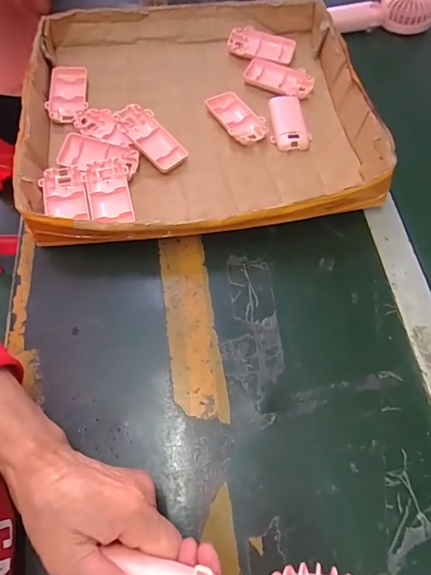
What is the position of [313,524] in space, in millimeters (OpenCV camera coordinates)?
(81, 195, 340)

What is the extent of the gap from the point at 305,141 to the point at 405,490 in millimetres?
401

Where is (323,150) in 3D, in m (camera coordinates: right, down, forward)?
(0.138, -0.174, 0.525)

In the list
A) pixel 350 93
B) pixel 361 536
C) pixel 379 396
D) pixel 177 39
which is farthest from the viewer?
pixel 177 39

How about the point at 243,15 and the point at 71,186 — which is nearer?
the point at 71,186

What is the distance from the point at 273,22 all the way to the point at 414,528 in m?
0.620

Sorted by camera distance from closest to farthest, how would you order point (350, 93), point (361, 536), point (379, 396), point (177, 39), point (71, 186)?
point (361, 536) → point (379, 396) → point (71, 186) → point (350, 93) → point (177, 39)

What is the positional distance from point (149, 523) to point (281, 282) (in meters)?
0.271

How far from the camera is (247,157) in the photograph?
1.706 ft

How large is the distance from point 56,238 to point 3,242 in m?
0.765

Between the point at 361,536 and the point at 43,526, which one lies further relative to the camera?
the point at 361,536

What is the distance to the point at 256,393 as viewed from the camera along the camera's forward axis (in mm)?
387

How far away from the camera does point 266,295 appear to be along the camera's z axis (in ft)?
1.438

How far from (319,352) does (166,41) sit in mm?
477

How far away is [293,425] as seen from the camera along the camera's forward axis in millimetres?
374

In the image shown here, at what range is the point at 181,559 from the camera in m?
0.257

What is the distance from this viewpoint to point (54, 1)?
634 millimetres

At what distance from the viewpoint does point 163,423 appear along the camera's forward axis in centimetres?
37.2

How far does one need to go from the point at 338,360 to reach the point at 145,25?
513 mm

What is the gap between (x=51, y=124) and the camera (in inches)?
20.46

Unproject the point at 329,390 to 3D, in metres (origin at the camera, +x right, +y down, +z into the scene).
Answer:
(0.108, 0.097, 0.391)

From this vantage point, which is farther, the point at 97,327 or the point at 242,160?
the point at 242,160

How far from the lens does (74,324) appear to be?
0.413 meters
